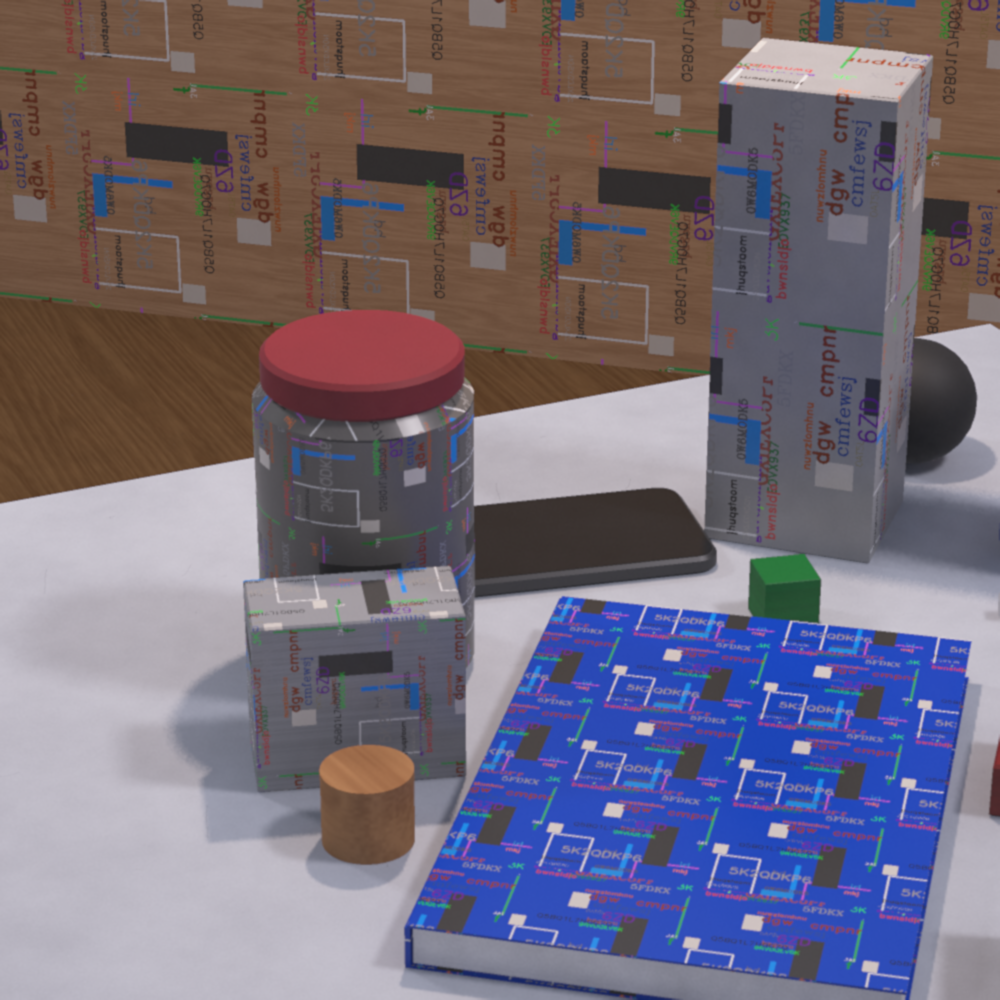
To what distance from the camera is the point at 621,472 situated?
1.296 metres

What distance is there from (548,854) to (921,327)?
275.2 centimetres

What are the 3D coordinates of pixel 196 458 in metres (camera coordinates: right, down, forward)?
(-0.374, -0.051, 3.540)

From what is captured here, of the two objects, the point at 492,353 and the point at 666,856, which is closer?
the point at 666,856

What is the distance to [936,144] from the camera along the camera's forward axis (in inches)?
139.88

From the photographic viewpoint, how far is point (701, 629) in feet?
3.691

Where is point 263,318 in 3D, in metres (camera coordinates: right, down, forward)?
(-0.323, -0.248, 3.924)

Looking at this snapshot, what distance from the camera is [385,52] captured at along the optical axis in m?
3.709

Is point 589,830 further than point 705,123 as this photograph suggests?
No

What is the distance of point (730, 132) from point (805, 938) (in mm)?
365

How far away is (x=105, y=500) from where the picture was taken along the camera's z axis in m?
1.270

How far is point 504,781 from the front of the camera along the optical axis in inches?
40.23

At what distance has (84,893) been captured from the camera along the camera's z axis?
988 mm

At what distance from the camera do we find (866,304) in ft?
3.821

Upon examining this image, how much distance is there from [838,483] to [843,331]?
0.224 feet

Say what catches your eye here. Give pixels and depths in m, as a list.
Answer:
- book [702, 811]: 1.004 m
- box [355, 671]: 1.031 m

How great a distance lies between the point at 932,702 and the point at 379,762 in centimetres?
21.4
